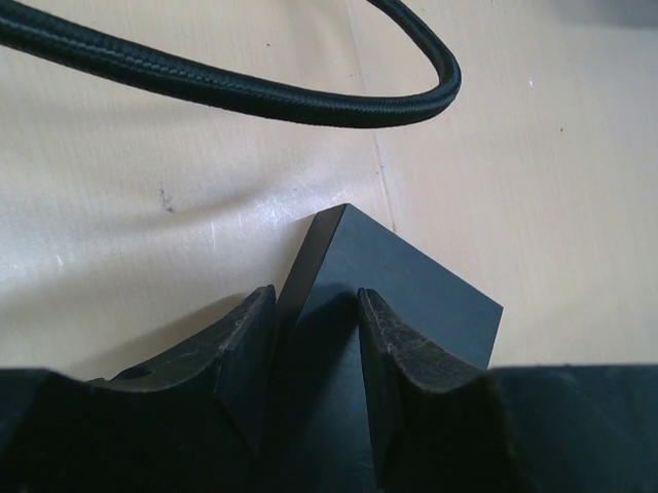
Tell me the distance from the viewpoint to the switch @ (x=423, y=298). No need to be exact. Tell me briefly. Looks like 0.16 meters.
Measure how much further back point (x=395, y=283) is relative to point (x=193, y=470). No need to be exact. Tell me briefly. The gap is 0.09 meters.
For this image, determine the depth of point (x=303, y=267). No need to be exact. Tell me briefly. The depth is 0.15 meters.
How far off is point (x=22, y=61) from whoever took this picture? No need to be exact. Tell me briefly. Roughly 0.12 meters.
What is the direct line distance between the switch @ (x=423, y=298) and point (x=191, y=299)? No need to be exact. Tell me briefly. Roughly 0.09 meters.
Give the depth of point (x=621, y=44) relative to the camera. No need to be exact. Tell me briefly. 0.33 meters from the camera.
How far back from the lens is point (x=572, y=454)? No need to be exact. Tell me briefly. That's 0.03 meters.
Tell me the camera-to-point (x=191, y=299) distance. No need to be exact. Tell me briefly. It's about 0.14 meters away.
